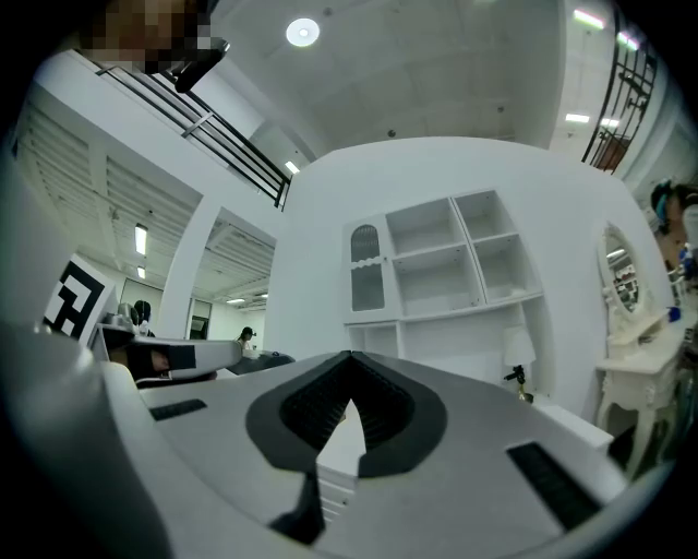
How far does the spot at pixel 470,200 lie from the point of view of this shot?

0.79 m

From this vantage point, how far off is the spot at pixel 369,171?

1.63 m

how far away is the spot at pixel 405,165 from the camera in this shot

1.41 m

At what distance from the camera does the spot at pixel 245,240 appear?

2.35 m

Please compute the straight-line distance between the spot at pixel 470,200 and the spot at pixel 405,165.

0.90 m

Report the depth value at the spot at pixel 244,179.

2.04 m

How far away does the spot at pixel 296,199 sit from the point where this was shot?

2.19 m

Where along the depth axis is the spot at pixel 207,266, counting from the camera?

3.07 m

